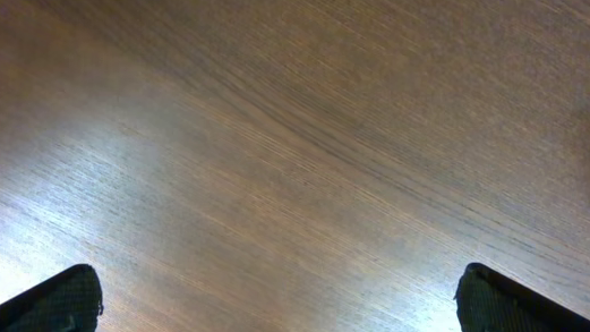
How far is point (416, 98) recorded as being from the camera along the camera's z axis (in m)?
0.28

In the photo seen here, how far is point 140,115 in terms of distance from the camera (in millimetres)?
309

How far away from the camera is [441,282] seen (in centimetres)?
33.1

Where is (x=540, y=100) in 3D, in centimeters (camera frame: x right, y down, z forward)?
(17.9, -4.8, 27.0)

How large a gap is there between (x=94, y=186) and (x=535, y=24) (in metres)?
0.38

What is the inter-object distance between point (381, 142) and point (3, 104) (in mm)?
336

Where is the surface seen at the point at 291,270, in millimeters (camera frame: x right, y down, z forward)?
(-3, 96, 344)

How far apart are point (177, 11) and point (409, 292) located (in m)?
0.31

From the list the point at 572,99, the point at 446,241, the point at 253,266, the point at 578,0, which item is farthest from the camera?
the point at 253,266

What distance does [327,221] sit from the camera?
323 mm

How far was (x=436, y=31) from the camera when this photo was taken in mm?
262

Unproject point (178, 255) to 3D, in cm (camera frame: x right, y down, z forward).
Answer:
(-11.3, 8.6, 35.4)

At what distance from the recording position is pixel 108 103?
0.31 metres

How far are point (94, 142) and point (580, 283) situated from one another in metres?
0.43

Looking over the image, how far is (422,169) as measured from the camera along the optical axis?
11.71 inches

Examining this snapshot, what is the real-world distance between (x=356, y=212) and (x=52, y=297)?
263 mm

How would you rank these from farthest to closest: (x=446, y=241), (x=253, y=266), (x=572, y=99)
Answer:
(x=253, y=266)
(x=446, y=241)
(x=572, y=99)

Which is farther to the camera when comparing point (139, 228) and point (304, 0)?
point (139, 228)

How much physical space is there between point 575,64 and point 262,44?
224 millimetres

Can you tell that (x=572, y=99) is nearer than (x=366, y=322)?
Yes

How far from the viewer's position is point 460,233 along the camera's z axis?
313 millimetres

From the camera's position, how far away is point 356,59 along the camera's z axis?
274mm

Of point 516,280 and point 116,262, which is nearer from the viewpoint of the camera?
point 516,280
